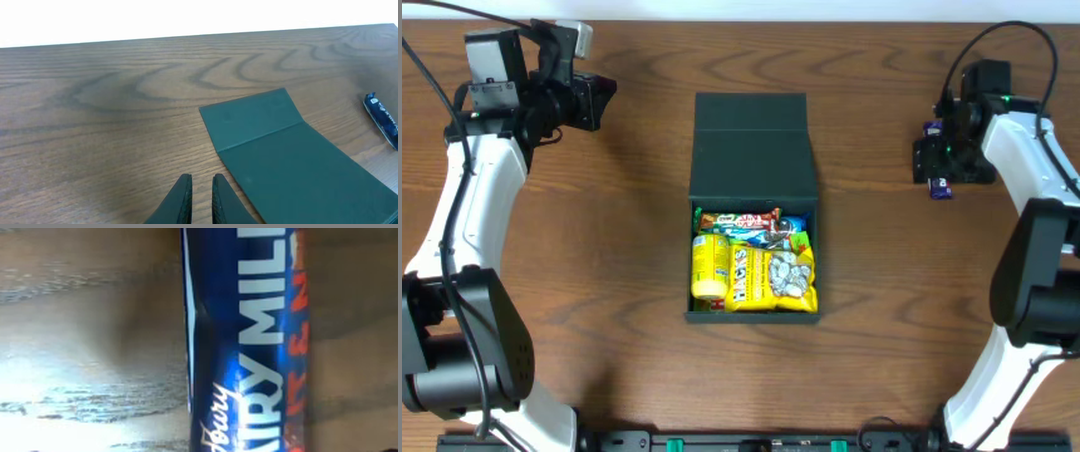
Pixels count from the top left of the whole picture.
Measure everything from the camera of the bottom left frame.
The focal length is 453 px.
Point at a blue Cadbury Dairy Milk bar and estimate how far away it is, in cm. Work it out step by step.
Position in the image: (244, 323)
Edge pixels: (187, 321), (308, 320)
Apparent size = sqrt((308 - 187)^2 + (321 - 320)^2) = 121 px
Real size: about 2.6 cm
Depth = focal length * real size / apparent size = 453 * 2.6 / 121 = 9.7 cm
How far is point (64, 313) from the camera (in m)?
0.117
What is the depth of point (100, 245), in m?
0.113
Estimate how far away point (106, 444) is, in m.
0.127
